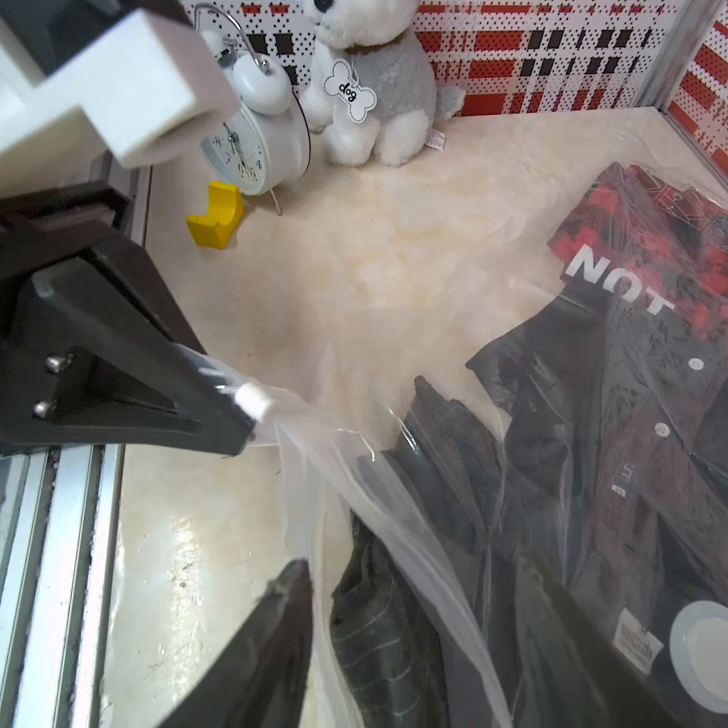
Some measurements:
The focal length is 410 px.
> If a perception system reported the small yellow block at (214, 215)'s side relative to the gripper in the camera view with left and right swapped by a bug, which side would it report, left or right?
right
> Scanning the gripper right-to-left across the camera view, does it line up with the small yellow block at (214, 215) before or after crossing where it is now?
after
